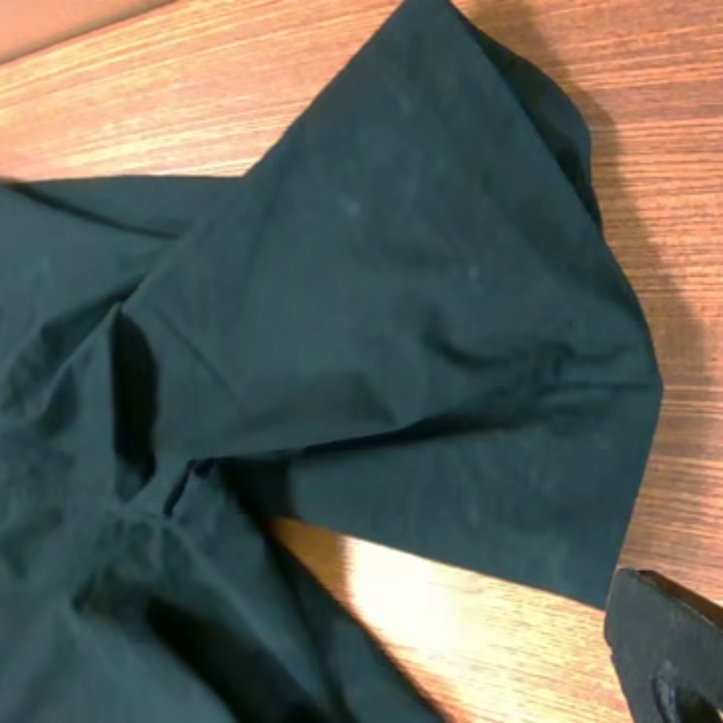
Q1. Under 9 centimetres from my fingertips to the black garment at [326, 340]?
A1. No

